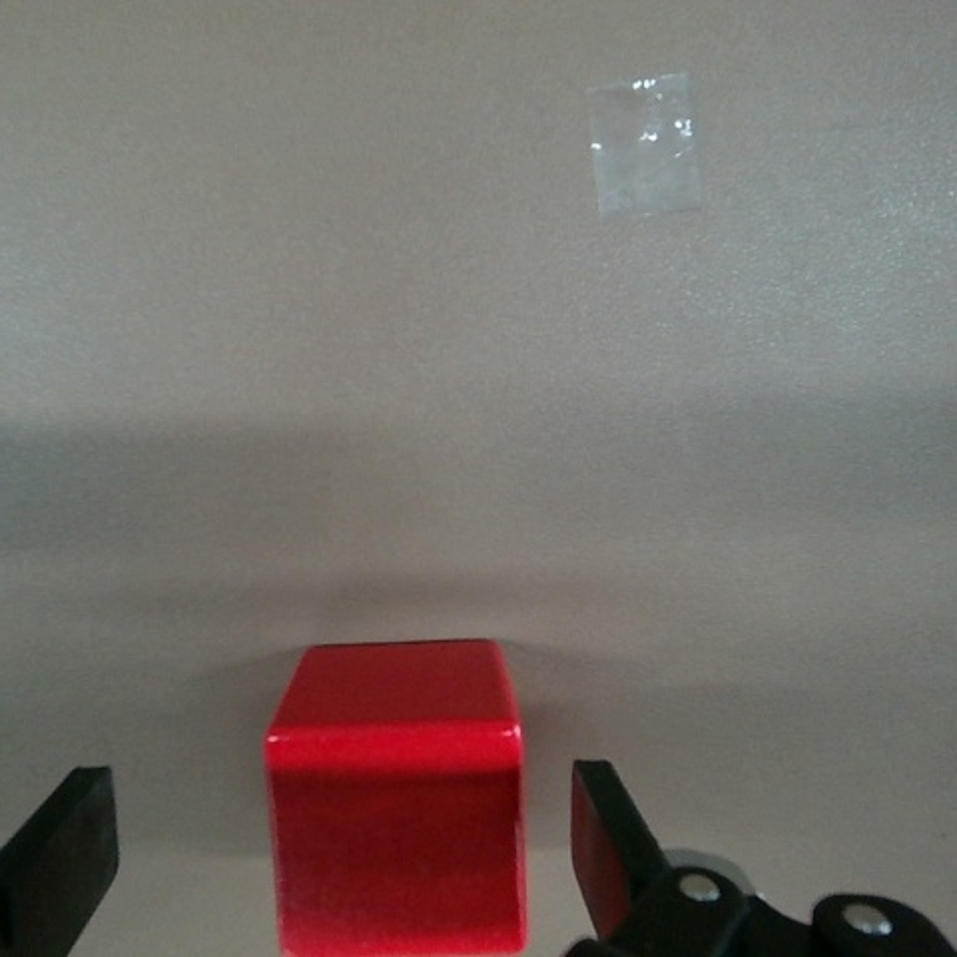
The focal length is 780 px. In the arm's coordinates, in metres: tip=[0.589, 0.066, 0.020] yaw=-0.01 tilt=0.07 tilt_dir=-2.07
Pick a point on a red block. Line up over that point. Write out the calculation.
Red block: pixel (395, 794)
Going straight down, the gripper lands at: (348, 779)
Gap right in the picture ≈ 0.011 m
Gap up in the picture ≈ 0.005 m
Picture right, in the arm's axes = (cos(yaw), sin(yaw)) = (cos(-0.01), sin(-0.01)) = (1.000, -0.010)
Picture up, in the arm's axes = (-sin(yaw), cos(yaw)) = (0.010, 1.000)
Move = gap right × picture right + gap up × picture up = 0.011 × (1.000, -0.010) + 0.005 × (0.010, 1.000) = (0.011, 0.005) m
Goal = tip + move = (0.589, 0.066) + (0.011, 0.005) = (0.600, 0.071) m
Length of the move = √(0.011² + 0.005²) = 0.012 m
Lined up before the move (within 0.02 m)? 0.012 < 0.02, so yes
